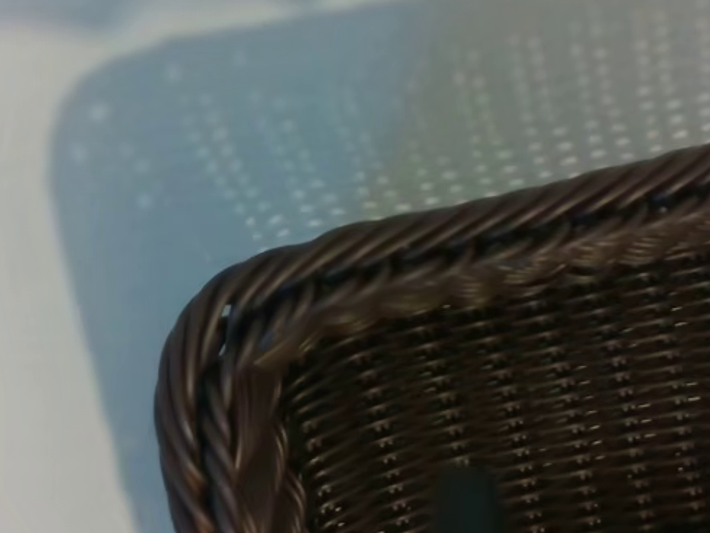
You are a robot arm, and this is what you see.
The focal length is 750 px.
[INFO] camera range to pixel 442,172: 0.292 metres
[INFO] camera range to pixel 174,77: 0.265 metres
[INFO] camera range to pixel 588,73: 0.304 metres
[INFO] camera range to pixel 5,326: 0.258 metres
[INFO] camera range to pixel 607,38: 0.305 metres
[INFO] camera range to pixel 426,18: 0.286 metres
